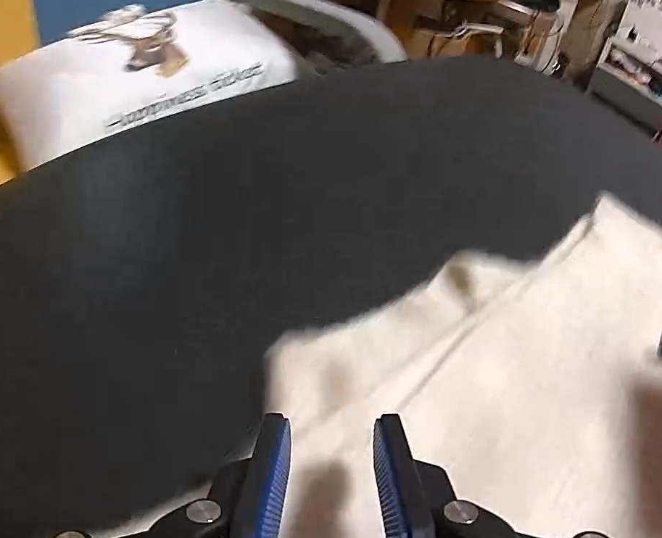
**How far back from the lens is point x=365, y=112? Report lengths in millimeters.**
approx. 380 mm

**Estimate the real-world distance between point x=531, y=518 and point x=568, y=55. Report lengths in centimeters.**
approx. 286.3 cm

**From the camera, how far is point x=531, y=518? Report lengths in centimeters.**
approx. 12.7 cm

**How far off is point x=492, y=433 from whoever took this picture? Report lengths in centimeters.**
approx. 15.2 cm

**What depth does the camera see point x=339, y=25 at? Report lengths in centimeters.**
approx. 64.2 cm

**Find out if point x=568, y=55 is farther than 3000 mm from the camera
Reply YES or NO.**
NO

